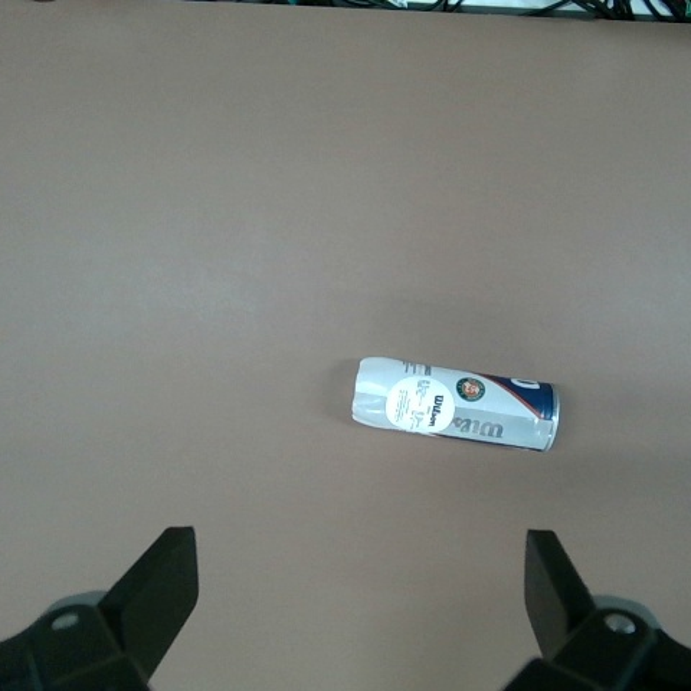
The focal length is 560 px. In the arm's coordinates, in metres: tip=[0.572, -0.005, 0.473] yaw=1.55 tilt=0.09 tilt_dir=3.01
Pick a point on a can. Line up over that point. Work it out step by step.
Can: at (399, 395)
Where the gripper would land: (383, 414)
Gap right in the picture ≈ 0.017 m
Gap up in the picture ≈ 0.020 m
Picture right, in the arm's axes = (cos(yaw), sin(yaw)) = (cos(1.55), sin(1.55)) = (0.021, 1.000)
Picture up, in the arm's axes = (-sin(yaw), cos(yaw)) = (-1.000, 0.021)
Move = gap right · picture right + gap up · picture up = 0.017 · (0.021, 1.000) + 0.020 · (-1.000, 0.021) = (-0.020, 0.017) m
Target = tip + move = (0.572, -0.005) + (-0.020, 0.017) = (0.552, 0.012) m
Length of the move = √((-0.020)² + 0.017²) = 0.026 m
Lined up to begin with (within 0.02 m)? 0.026 ≥ 0.02, so no
